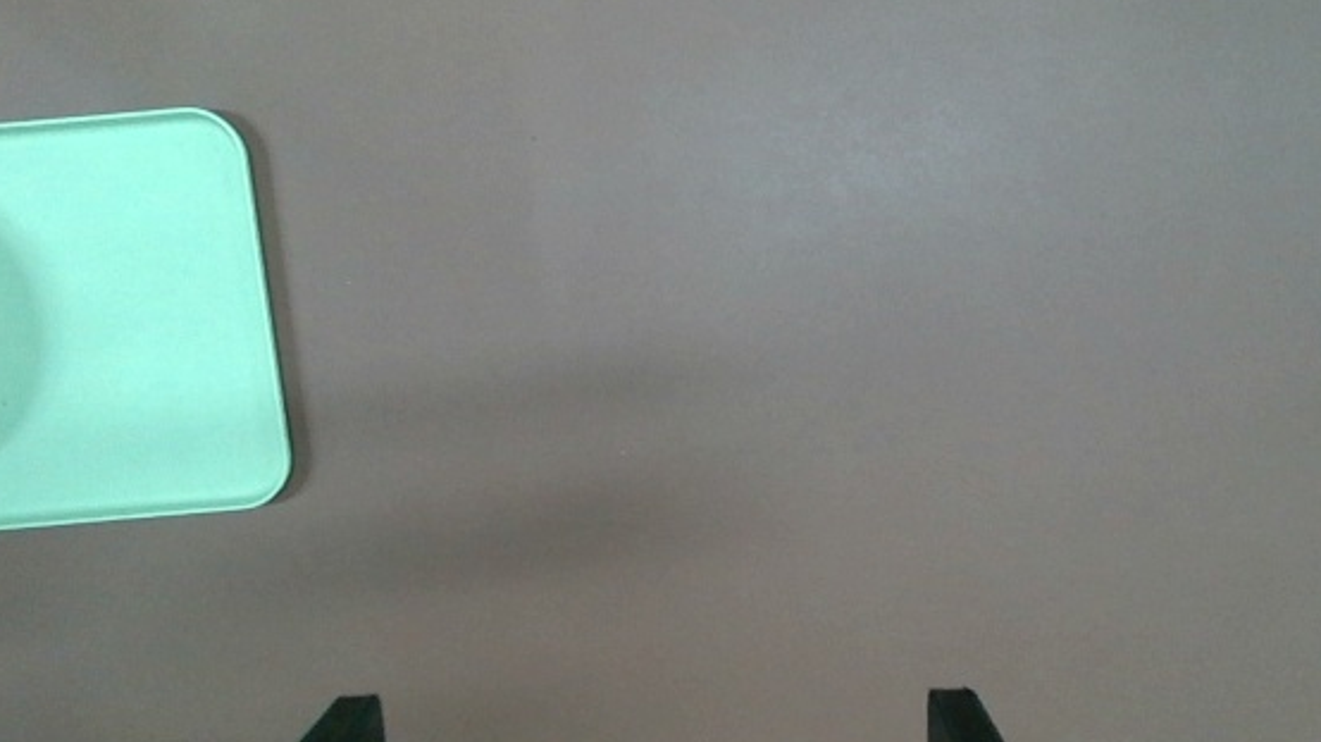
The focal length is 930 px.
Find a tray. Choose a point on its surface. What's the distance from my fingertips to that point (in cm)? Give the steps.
Where the fingertips would meet: pixel (658, 705), depth: about 16.4 cm
Tray: pixel (118, 394), depth: about 61.8 cm
Ahead = object depth - fingertip depth = 61.8 - 16.4 = 45.4 cm
Right of the fingertips: about -39.5 cm
Down from the fingertips: about -4.2 cm
Total distance = sqrt(ahead^2 + right^2 + down^2) = sqrt(45.4^2 + (-39.5)^2 + (-4.2)^2) = 60.3 cm
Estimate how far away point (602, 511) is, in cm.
63.3
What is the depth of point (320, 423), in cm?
62.3
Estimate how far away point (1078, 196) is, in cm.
60.5
